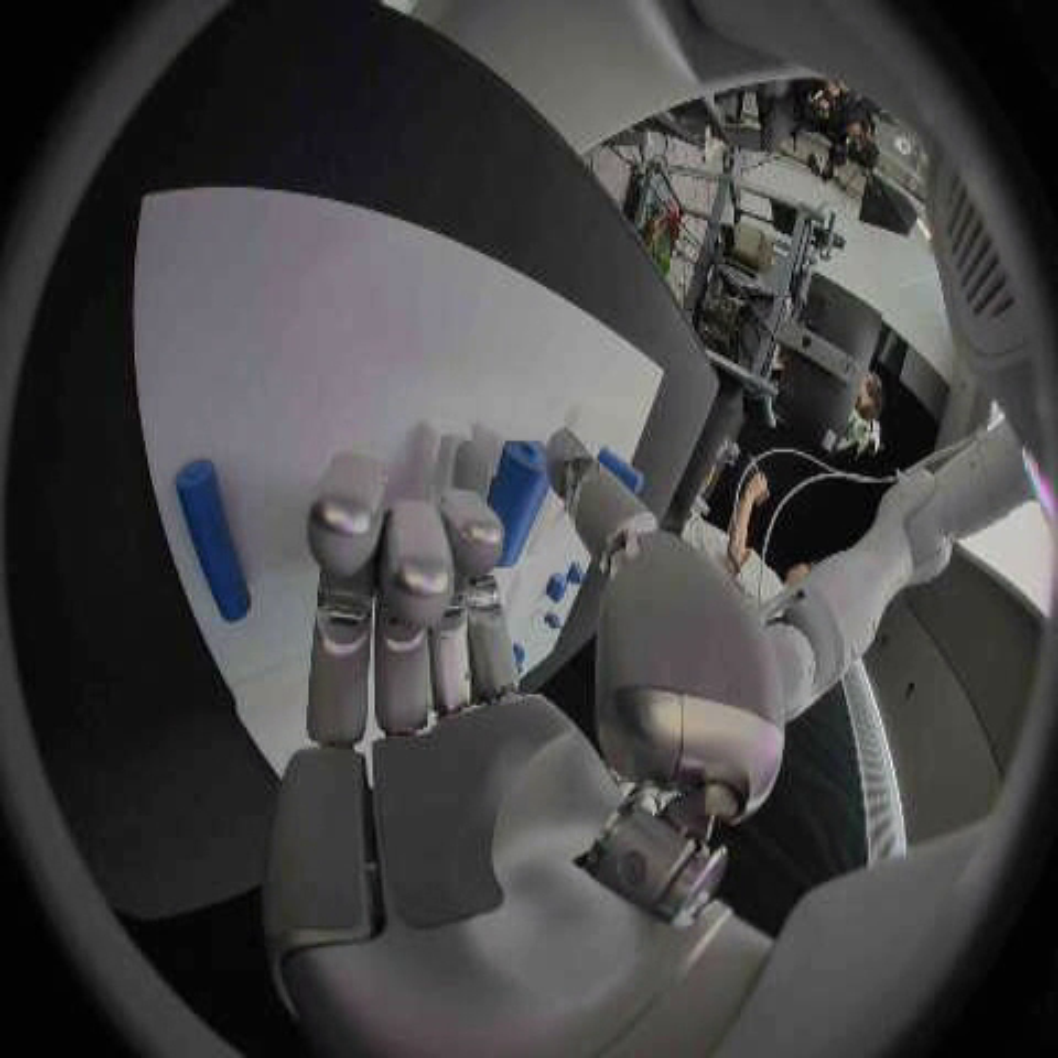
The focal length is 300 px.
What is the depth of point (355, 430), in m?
0.103
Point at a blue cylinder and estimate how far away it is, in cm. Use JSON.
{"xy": [519, 486], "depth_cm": 14.8}
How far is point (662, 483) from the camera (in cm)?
51.1
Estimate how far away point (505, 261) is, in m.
0.114
